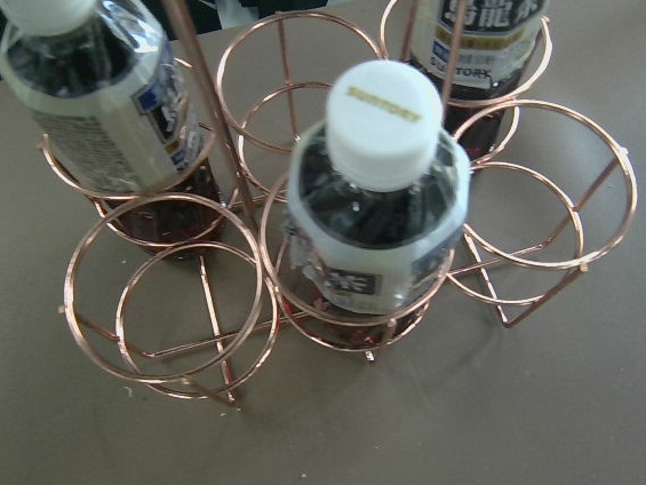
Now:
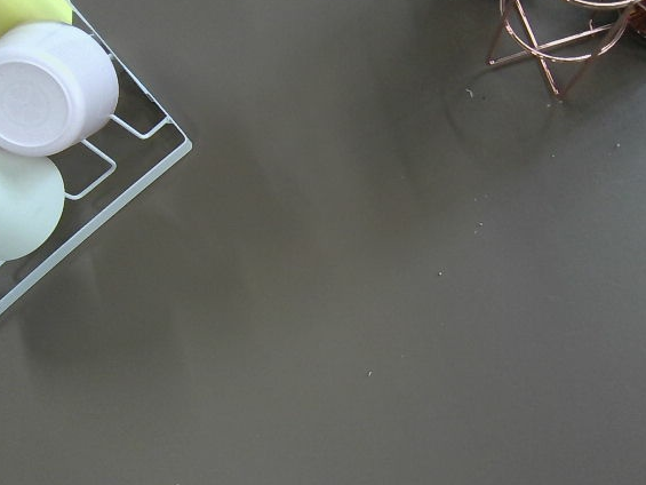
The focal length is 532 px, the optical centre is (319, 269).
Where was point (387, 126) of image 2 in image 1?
[18, 433]
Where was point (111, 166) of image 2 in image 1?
out of view
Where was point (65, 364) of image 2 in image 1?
out of view
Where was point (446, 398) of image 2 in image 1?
out of view
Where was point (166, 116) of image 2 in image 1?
out of view
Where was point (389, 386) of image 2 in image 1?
out of view
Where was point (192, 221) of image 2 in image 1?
out of view
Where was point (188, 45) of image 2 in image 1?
out of view
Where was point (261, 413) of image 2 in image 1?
out of view
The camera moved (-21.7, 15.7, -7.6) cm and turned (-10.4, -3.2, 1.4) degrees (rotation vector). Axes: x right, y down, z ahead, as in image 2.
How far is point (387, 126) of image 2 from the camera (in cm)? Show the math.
In image 1: (18, 433)
Lens distortion: small
Corrected for the turn = (18, 433) rotated by (10.4, 3.2, -1.4) degrees = (69, 335)
Shift in x = 69 - 387 = -318 px
Pixels from centre = 69 - 319 = -250 px
Depth = (focal length × move right - pixels from centre × move ahead) / shift = (532 × (-21.7) - (-250) × (-7.6)) / (-318) = (-11544.4 - 1900) / (-318) = -13444.4 / (-318) = 42.3 cm
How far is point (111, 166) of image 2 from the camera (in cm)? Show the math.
In image 1: out of view, so can't triangulate
Estimated depth ≈ 43.4 cm
